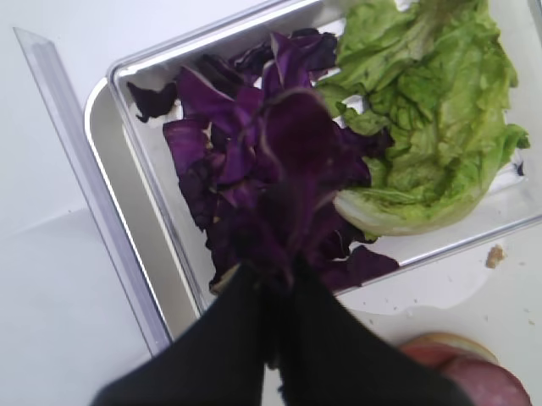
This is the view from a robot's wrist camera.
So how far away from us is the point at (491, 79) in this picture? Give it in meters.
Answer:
Along the camera's viewing axis, the point at (491, 79) is 0.206 meters out.
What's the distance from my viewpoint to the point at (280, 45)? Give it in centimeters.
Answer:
The distance between the lens and the point at (280, 45) is 20.9 centimeters.
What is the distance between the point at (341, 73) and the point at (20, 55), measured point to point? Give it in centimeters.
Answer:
A string stretched from the point at (341, 73) to the point at (20, 55) would measure 17.7 centimeters.
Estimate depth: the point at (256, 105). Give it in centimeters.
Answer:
From where the picture was taken, the point at (256, 105) is about 20.7 centimeters away.
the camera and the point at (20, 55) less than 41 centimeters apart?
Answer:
yes
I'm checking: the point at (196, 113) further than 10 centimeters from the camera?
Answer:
yes
